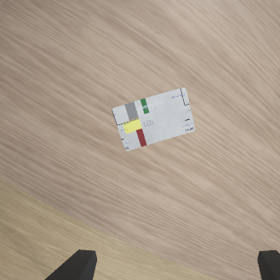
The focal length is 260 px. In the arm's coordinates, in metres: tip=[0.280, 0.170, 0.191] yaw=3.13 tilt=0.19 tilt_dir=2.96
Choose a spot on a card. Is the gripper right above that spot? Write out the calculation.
Card: at (154, 118)
Going straight down, the gripper lands at: (140, 118)
Offset right in the image ≈ 0.017 m
Offset up in the image ≈ -0.001 m
Image right, in the arm's axes = (cos(yaw), sin(yaw)) = (cos(3.13), sin(3.13)) = (-1.000, 0.012)
Image up, in the arm's axes = (-sin(yaw), cos(yaw)) = (-0.012, -1.000)
Move = offset right × image right + offset up × image up = 0.017 × (-1.000, 0.012) + (-0.001) × (-0.012, -1.000) = (-0.017, 0.001) m
Goal = tip + move = (0.280, 0.170) + (-0.017, 0.001) = (0.263, 0.171) m
Distance to move = √((-0.017)² + 0.001²) = 0.017 m
Lined up (within 0.02 m)? 0.017 < 0.02, so yes
